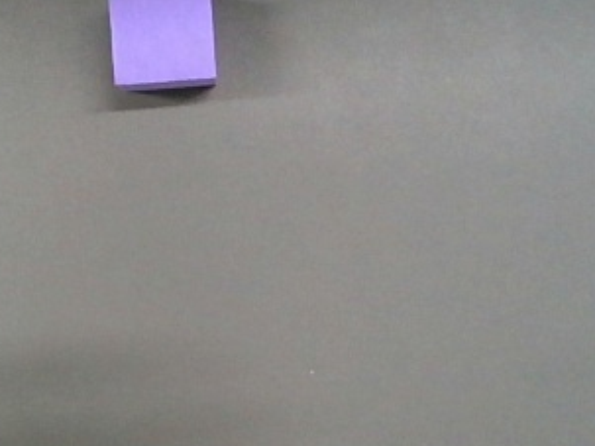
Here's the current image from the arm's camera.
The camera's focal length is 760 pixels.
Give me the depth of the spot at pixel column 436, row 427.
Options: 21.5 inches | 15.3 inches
21.5 inches

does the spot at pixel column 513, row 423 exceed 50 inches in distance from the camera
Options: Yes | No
No

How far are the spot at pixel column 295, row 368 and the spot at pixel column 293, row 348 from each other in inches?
0.6 inches

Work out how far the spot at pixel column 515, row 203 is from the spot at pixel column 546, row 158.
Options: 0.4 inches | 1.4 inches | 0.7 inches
1.4 inches

